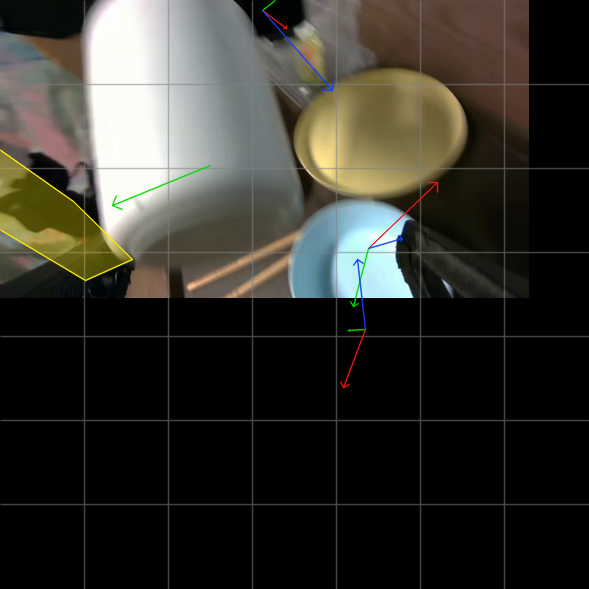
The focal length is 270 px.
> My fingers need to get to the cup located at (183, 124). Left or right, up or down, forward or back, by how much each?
left 22mm / up 46mm / back 1mm
